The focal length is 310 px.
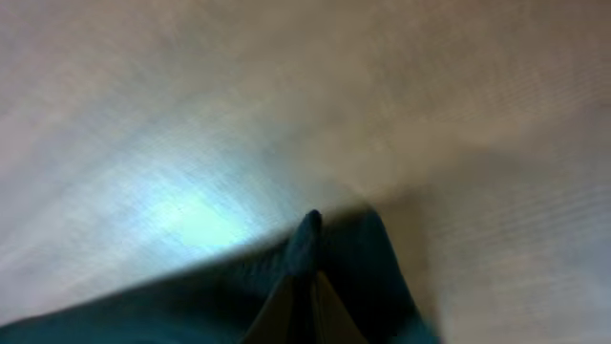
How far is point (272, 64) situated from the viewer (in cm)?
17.6

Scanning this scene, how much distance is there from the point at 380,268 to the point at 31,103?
0.30 meters

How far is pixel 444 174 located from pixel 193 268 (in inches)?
6.52

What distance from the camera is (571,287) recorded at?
0.438 ft

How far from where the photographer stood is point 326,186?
170mm

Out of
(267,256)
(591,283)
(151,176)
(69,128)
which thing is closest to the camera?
(591,283)

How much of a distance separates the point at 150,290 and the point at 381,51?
0.22 metres

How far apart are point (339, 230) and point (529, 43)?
123mm

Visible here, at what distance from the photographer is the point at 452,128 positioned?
0.15 m

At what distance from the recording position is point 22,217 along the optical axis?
270mm

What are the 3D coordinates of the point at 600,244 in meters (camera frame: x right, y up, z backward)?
(0.125, -0.031, -0.129)

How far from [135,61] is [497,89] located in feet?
0.72

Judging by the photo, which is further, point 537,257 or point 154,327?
point 154,327

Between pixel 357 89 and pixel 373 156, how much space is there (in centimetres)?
3.6

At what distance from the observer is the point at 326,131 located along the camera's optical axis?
167 mm

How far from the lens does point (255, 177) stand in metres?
0.18

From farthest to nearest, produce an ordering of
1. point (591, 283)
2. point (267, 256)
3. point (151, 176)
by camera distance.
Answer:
point (151, 176)
point (267, 256)
point (591, 283)

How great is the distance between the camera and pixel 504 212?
5.53 inches

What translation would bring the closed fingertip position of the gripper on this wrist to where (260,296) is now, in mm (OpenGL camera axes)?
(-26, -43, -96)

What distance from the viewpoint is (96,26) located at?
221mm

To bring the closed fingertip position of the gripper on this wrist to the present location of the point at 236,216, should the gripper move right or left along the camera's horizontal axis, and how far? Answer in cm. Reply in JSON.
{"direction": "left", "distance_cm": 4.1}

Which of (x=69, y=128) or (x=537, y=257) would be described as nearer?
(x=537, y=257)

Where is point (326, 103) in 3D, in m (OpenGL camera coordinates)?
(0.013, 0.036, -0.166)

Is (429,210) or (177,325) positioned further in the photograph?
(177,325)

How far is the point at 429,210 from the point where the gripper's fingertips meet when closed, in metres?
0.09

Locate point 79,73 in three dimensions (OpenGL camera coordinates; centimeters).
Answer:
(-16.8, 7.4, -23.1)

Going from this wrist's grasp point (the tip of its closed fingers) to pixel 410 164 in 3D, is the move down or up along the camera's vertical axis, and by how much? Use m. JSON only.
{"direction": "up", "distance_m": 0.038}
